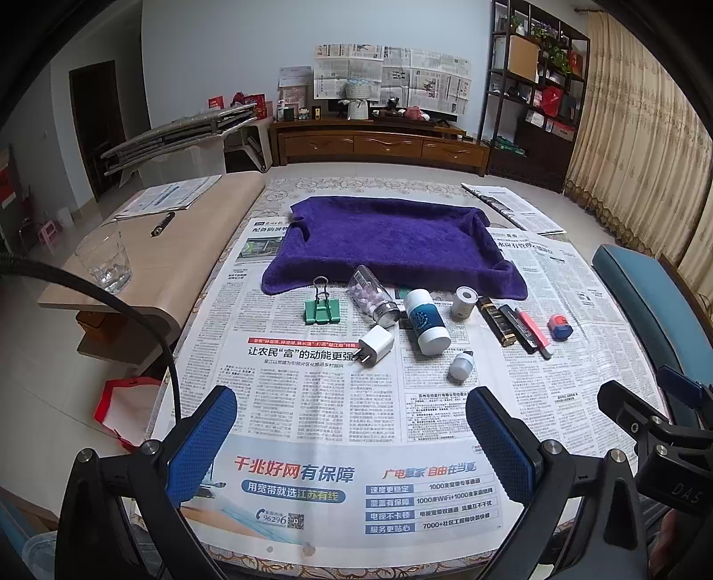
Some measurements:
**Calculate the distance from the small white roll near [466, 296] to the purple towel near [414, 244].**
5.9 inches

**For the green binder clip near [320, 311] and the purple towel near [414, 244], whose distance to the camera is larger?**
the purple towel

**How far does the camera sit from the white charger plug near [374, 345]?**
11.0 inches

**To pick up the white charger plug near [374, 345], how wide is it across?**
1.2 inches

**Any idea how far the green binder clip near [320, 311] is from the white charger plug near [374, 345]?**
3.5 inches

